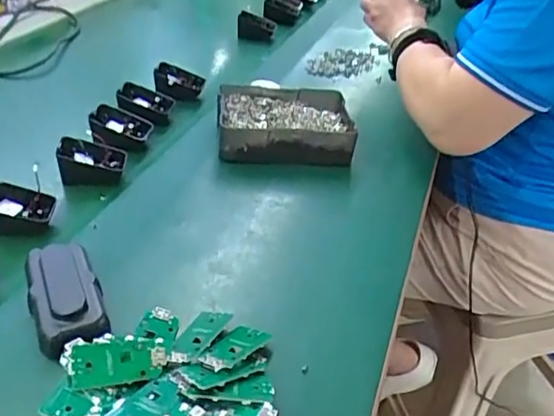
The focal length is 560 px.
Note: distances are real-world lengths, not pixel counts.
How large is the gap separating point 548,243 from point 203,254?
48.1cm

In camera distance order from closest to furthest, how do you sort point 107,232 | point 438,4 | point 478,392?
point 107,232 < point 478,392 < point 438,4

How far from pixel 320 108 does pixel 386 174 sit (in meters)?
0.124

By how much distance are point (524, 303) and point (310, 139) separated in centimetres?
39.7

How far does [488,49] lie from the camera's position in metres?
0.619

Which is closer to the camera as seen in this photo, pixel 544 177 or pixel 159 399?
pixel 159 399

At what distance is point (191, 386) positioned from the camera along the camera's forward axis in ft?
1.215

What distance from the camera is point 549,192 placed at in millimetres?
714

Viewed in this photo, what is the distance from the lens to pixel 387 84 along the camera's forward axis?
0.819m

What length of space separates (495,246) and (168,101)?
1.561ft

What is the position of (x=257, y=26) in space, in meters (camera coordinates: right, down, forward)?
(-0.035, -0.321, 0.981)

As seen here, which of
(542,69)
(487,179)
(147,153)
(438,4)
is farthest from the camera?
(438,4)

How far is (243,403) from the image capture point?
367 millimetres

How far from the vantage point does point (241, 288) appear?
1.591 ft

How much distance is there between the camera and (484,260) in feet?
2.522

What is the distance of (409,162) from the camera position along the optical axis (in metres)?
0.741

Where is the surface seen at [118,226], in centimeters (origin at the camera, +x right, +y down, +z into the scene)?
(-15.1, 1.7, 52.9)

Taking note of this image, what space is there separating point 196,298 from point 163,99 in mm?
354

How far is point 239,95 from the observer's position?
711 mm

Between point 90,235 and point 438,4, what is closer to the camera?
point 90,235

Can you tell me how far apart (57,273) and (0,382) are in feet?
0.293

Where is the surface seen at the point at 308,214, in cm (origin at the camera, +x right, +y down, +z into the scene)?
(3.2, 0.7, 57.7)
